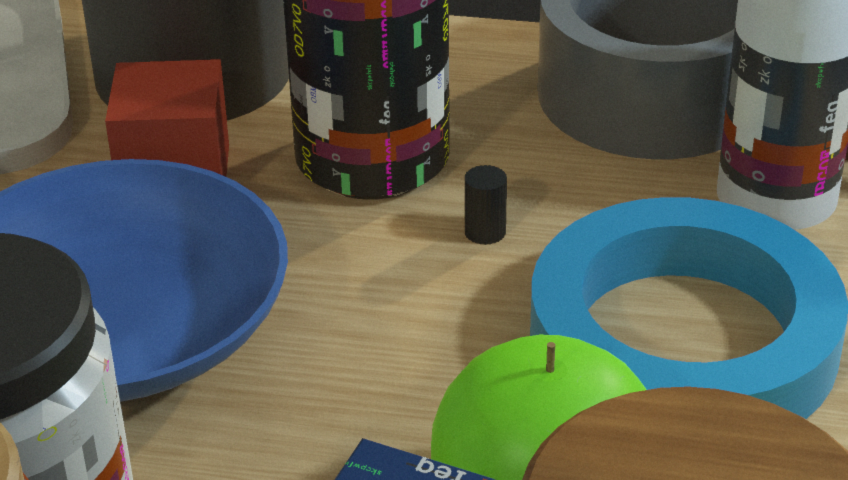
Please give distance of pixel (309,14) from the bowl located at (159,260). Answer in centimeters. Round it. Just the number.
11

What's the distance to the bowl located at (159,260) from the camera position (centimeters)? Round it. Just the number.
66

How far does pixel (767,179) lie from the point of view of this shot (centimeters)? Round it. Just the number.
66

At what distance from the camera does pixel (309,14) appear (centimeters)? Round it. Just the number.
65

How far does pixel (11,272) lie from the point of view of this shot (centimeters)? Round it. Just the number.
46

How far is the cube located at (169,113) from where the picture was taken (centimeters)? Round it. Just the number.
67

